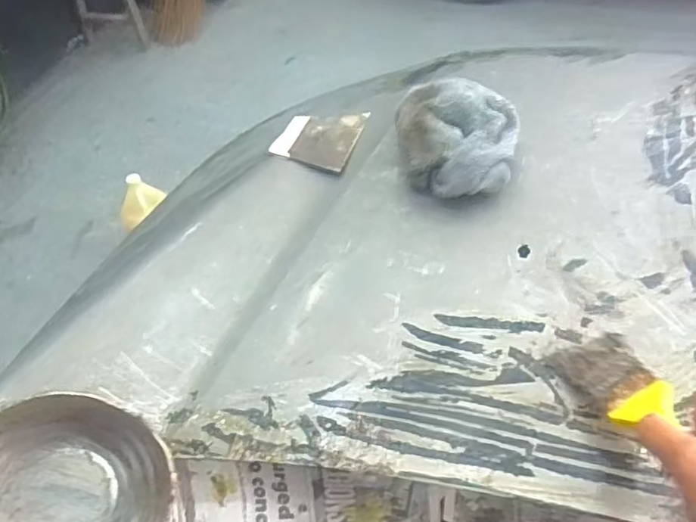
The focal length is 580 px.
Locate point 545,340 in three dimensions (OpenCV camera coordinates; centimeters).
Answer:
(17.2, 6.9, 50.3)

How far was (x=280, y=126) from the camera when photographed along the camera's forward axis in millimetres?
798

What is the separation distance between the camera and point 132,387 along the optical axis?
51.6 cm

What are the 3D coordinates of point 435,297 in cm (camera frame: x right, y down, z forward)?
(8.3, 3.5, 54.7)

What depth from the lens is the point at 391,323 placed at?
53.3 centimetres

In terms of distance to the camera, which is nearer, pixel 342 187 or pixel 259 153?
pixel 342 187

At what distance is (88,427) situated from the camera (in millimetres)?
325

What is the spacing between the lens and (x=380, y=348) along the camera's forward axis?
1.700 ft

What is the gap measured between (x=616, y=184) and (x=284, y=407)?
1.382ft

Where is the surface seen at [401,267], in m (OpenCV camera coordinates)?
(0.053, 0.006, 0.580)

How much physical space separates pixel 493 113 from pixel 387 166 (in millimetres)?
137

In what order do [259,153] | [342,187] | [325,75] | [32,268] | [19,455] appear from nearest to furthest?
1. [19,455]
2. [342,187]
3. [259,153]
4. [32,268]
5. [325,75]

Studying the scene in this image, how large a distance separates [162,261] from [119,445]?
1.036ft

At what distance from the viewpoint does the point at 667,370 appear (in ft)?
1.555

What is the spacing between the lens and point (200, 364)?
536 millimetres

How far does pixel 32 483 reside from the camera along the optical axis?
30.9 cm

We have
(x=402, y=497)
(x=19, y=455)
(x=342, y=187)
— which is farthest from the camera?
(x=342, y=187)

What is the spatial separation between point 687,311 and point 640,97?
13.74 inches

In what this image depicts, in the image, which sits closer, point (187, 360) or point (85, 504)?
point (85, 504)

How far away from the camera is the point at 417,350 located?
51.1 centimetres

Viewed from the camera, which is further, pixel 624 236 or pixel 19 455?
pixel 624 236

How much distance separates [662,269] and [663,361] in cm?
10.2

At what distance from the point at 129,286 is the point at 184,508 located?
0.743 feet
